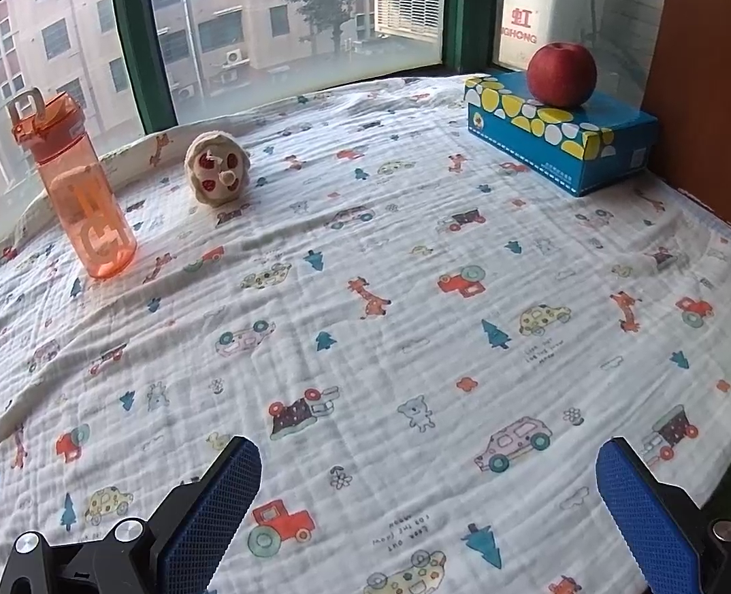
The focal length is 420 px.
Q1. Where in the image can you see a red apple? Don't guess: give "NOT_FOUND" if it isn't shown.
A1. (562, 75)

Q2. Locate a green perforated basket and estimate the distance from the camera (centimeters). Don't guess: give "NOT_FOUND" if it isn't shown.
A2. NOT_FOUND

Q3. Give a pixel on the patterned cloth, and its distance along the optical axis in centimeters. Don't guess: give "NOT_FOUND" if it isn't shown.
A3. (357, 326), 33.5 cm

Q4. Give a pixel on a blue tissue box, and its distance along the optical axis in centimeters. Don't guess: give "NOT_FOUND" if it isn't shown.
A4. (562, 136), 40.4 cm

